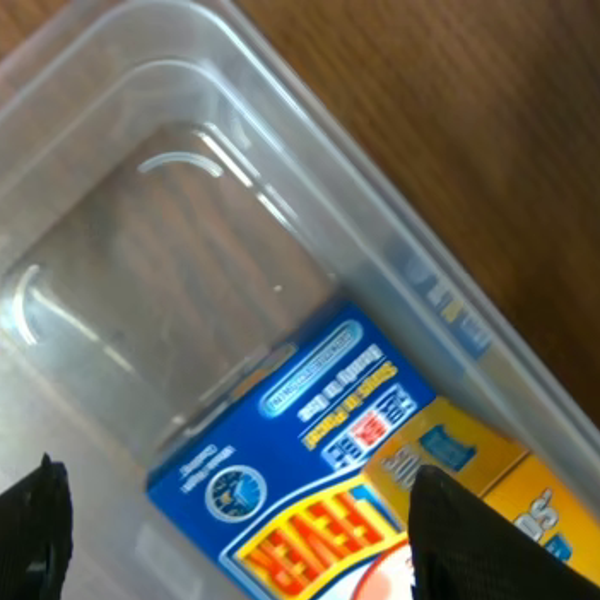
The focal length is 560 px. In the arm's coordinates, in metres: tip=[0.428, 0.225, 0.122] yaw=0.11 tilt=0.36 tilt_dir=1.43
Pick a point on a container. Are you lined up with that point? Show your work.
Container: pixel (135, 205)
Where the gripper would land: (211, 365)
Offset right in the picture ≈ -0.030 m
Offset up in the picture ≈ 0.064 m
Picture right, in the arm's axes = (cos(yaw), sin(yaw)) = (cos(0.11), sin(0.11)) = (0.994, 0.110)
Picture up, in the arm's axes = (-sin(yaw), cos(yaw)) = (-0.110, 0.994)
Move = offset right × picture right + offset up × picture up = -0.030 × (0.994, 0.110) + 0.064 × (-0.110, 0.994) = (-0.037, 0.060) m
Target = tip + move = (0.428, 0.225) + (-0.037, 0.060) = (0.391, 0.285) m
Distance to move = √((-0.037)² + 0.060²) = 0.070 m
Lined up (within 0.02 m)? 0.070 ≥ 0.02, so no
